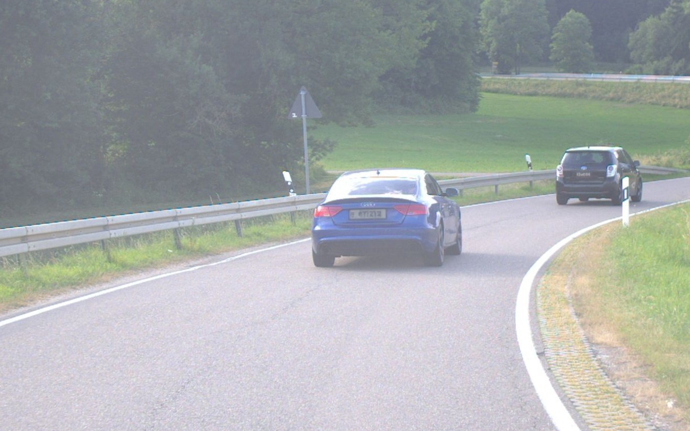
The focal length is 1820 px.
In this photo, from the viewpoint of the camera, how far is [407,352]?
1496cm

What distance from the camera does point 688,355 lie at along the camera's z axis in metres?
14.8

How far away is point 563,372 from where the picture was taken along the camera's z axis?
13815 mm

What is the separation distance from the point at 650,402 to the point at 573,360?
2355mm

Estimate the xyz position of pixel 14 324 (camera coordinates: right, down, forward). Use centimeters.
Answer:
(-315, 103, 1726)

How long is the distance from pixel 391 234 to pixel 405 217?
0.34m

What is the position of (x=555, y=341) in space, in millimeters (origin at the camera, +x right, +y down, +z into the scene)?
(1865, 1104, 16154)

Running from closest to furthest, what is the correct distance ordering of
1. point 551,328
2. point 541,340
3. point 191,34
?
point 541,340 < point 551,328 < point 191,34

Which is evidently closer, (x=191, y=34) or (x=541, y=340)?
(x=541, y=340)

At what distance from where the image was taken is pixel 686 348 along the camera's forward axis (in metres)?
15.2

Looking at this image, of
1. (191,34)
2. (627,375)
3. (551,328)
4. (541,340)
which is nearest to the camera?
(627,375)

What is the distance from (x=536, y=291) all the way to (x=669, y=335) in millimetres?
5469

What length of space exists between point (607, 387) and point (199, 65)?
6619 centimetres

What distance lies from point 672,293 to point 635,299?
19.0 inches

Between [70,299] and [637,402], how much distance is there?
9810mm

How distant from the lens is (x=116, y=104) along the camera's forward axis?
241ft

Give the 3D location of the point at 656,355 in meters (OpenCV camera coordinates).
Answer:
(2.56, 1.14, 15.00)

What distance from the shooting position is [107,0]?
74.4 metres

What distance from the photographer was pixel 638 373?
559 inches

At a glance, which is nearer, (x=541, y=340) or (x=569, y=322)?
(x=541, y=340)

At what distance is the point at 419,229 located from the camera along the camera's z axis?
24156mm

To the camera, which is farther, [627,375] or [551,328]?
[551,328]

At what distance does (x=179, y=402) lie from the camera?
11786 mm
